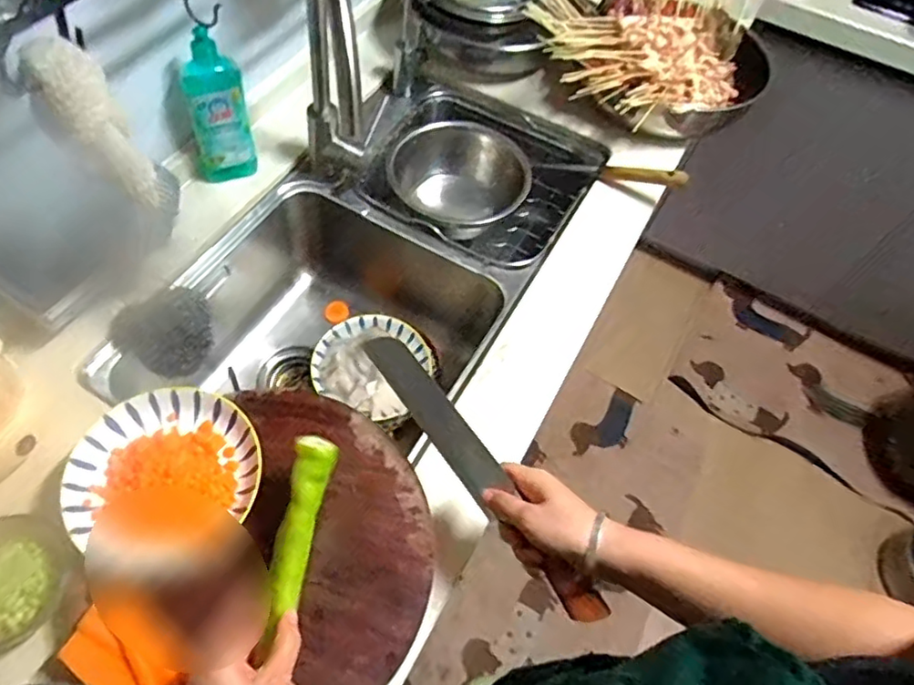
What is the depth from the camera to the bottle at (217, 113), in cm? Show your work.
Opposite edges: (199, 24), (231, 180)
Real span across the line of sight ~ 20.9 cm
Span in pixels = sqrt((231 - 199)**2 + (180 - 24)**2) = 159 px
Focal length ~ 620 px
Distance = focal length * real span / span in pixels = 620 * 20.9 / 159 = 81.5 cm
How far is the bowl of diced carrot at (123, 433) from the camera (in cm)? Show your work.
Opposite edges: (61, 473), (262, 473)
Real span across the line of sight ~ 19.1 cm
Span in pixels = 262 - 61 = 201 px
Distance = focal length * real span / span in pixels = 620 * 19.1 / 201 = 58.9 cm
